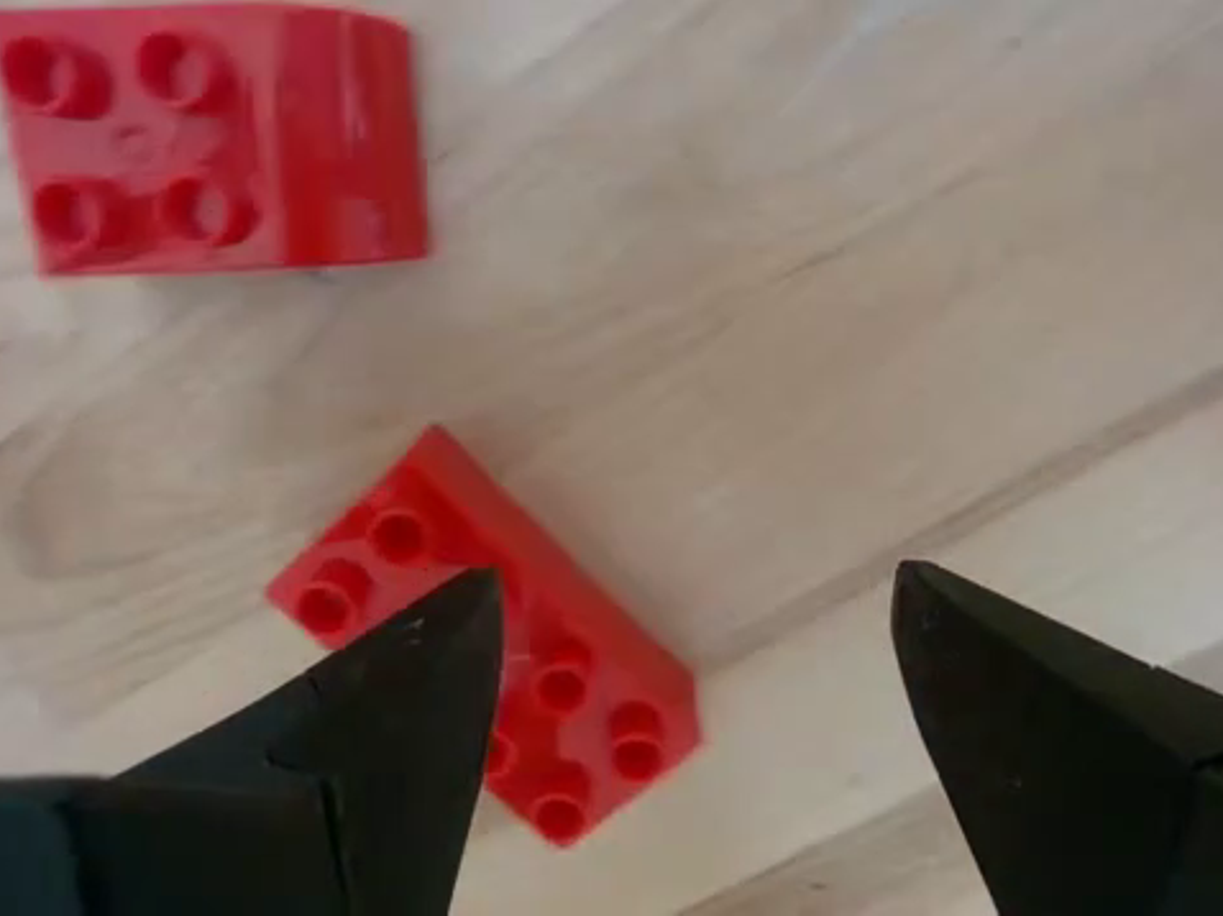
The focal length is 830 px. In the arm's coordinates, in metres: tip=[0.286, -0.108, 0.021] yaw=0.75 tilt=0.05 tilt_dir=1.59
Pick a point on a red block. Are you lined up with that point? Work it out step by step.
Red block: pixel (536, 605)
Going straight down, the gripper lands at: (672, 519)
Error right in the image ≈ -0.022 m
Error up in the image ≈ -0.007 m
Image right, in the arm's axes = (cos(yaw), sin(yaw)) = (cos(0.75), sin(0.75)) = (0.732, 0.682)
Image up, in the arm's axes = (-sin(yaw), cos(yaw)) = (-0.682, 0.732)
Move = error right · image right + error up · image up = -0.022 · (0.732, 0.682) + (-0.007) · (-0.682, 0.732) = (-0.011, -0.020) m
New position = tip + move = (0.286, -0.108) + (-0.011, -0.020) = (0.275, -0.128) m
Length of the move = √((-0.011)² + (-0.020)²) = 0.023 m
Lined up (within 0.02 m)? 0.023 ≥ 0.02, so no
